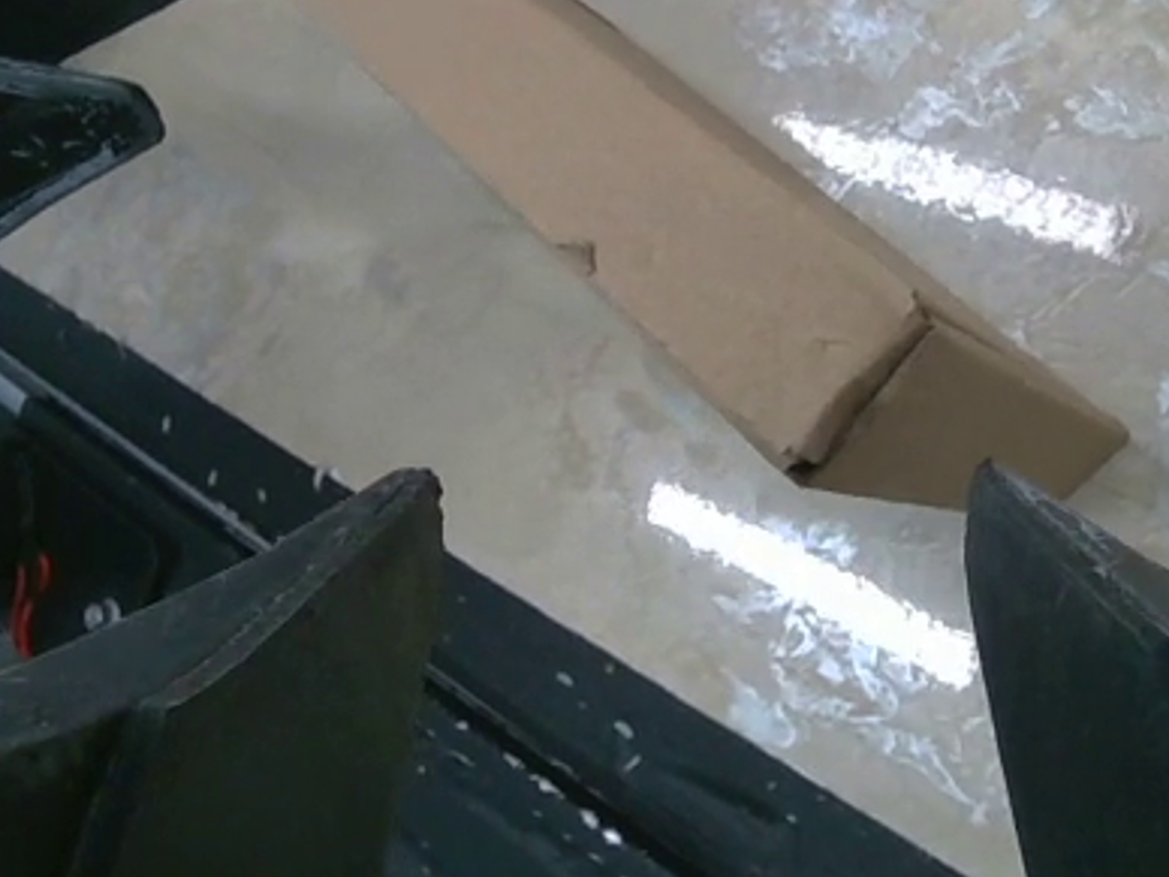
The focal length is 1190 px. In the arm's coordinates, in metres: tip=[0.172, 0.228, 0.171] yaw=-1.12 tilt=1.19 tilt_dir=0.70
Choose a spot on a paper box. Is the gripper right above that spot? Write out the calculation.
Paper box: pixel (595, 182)
Going straight down, the gripper lands at: (1050, 559)
Error right in the image ~ -0.029 m
Error up in the image ~ 0.053 m
Image right, in the arm's axes = (cos(yaw), sin(yaw)) = (cos(-1.12), sin(-1.12)) = (0.436, -0.900)
Image up, in the arm's axes = (-sin(yaw), cos(yaw)) = (0.900, 0.436)
Move = error right * image right + error up * image up = -0.029 * (0.436, -0.900) + 0.053 * (0.900, 0.436) = (0.035, 0.049) m
Target = tip + move = (0.172, 0.228) + (0.035, 0.049) = (0.207, 0.277) m
Distance to move = sqrt(0.035**2 + 0.049**2) = 0.060 m
Lined up (within 0.02 m)? 0.060 >= 0.02, so no
